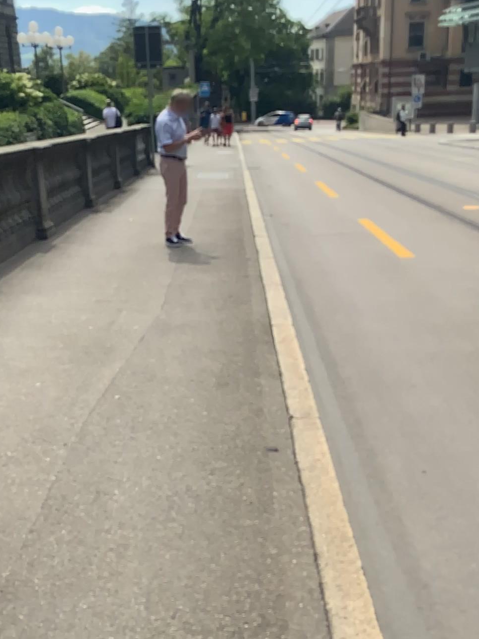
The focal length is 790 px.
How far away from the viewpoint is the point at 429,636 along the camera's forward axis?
234cm

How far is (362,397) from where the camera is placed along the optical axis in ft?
14.0

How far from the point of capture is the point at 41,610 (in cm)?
227

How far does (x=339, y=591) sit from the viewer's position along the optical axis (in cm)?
242

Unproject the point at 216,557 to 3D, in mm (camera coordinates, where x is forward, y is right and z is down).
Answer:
(2566, -74, 786)

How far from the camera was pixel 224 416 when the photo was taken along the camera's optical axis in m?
3.74

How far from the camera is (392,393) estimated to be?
4280mm

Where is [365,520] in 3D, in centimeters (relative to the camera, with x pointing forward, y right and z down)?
(300, 48, 77)

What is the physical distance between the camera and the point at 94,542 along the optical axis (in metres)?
2.64

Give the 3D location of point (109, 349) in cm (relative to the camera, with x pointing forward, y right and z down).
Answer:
(470, -79, 18)

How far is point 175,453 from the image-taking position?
334 cm

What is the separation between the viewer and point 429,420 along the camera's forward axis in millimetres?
3922
